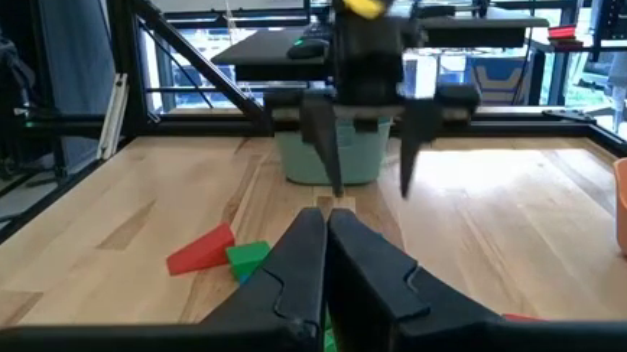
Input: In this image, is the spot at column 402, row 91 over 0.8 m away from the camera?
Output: No
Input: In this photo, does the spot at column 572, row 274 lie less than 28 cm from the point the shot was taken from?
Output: No
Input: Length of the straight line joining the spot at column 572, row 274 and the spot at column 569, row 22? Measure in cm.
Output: That's roughly 383.6 cm.
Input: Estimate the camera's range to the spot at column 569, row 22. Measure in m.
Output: That's 3.614 m.
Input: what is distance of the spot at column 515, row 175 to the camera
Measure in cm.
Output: I'd say 62.3 cm.
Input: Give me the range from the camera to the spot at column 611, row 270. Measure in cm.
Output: It's about 42.9 cm away.
